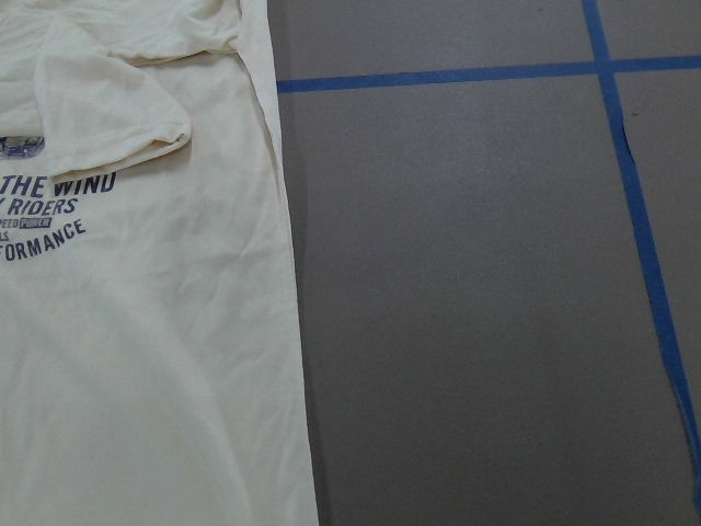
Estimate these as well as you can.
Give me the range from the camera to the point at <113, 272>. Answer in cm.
29.8 centimeters
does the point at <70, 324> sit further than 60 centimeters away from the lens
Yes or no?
No
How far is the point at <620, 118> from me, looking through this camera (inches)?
12.4 inches
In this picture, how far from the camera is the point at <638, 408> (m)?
0.256 meters
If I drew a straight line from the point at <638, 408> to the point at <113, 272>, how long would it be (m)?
0.296 meters
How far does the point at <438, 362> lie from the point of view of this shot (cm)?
27.1 centimeters
